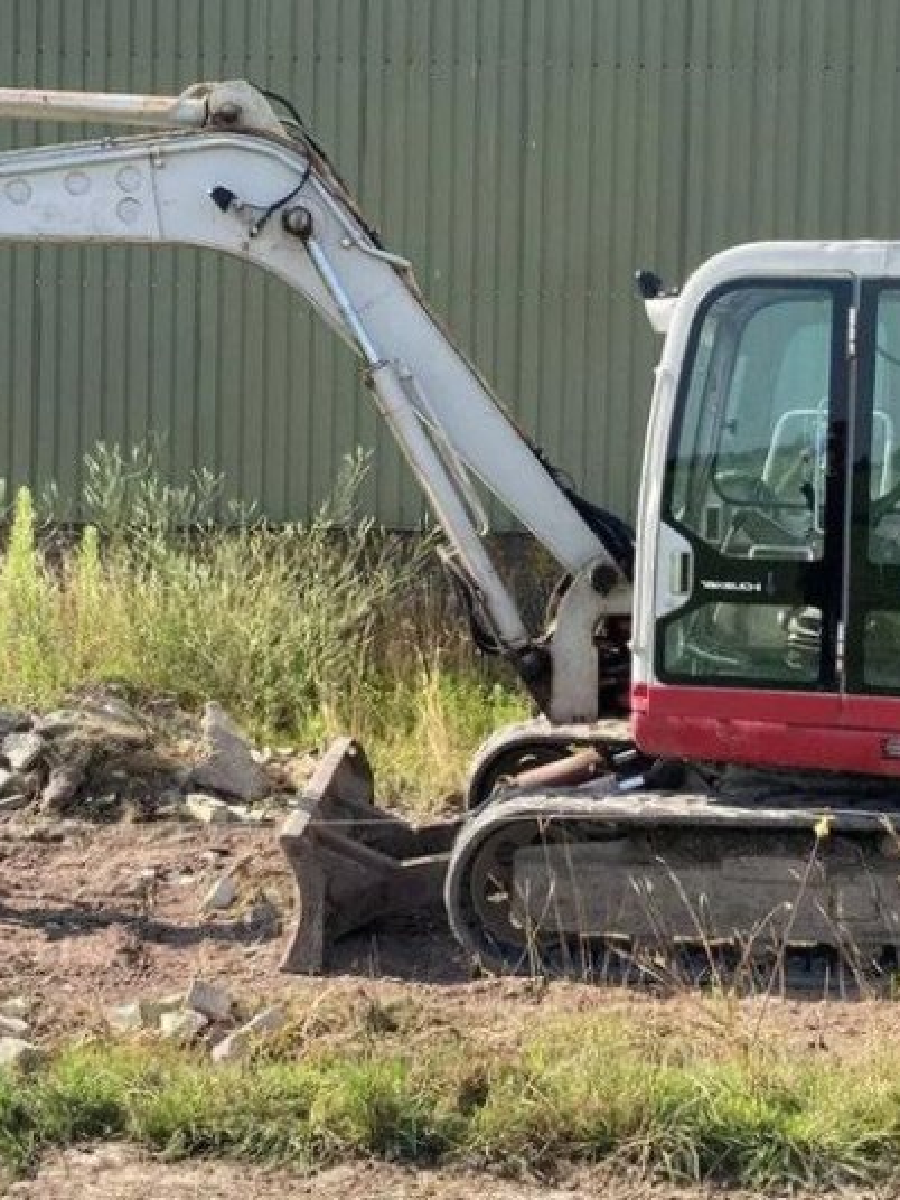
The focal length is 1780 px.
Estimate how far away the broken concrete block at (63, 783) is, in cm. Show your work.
Endpoints: (80, 753), (45, 814)
Actual span ≈ 34.1 cm
Span in pixels = sqrt((80 - 45)^2 + (814 - 753)^2) = 70 px
Depth = focal length * actual span / span in pixels = 1780 * 34.1 / 70 = 867.1 cm
